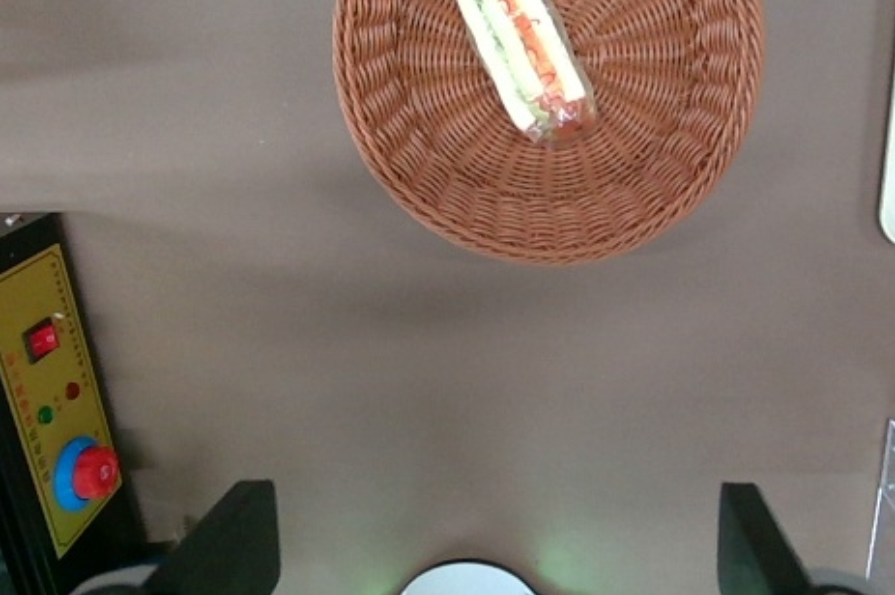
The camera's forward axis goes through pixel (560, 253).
**Question:** How far and in which direction is the sandwich from the gripper's fingertips? Give it as x, y, z in centimetres using camera axes x right, y down, z forward.
**Answer:** -1.2, -18.8, 30.2

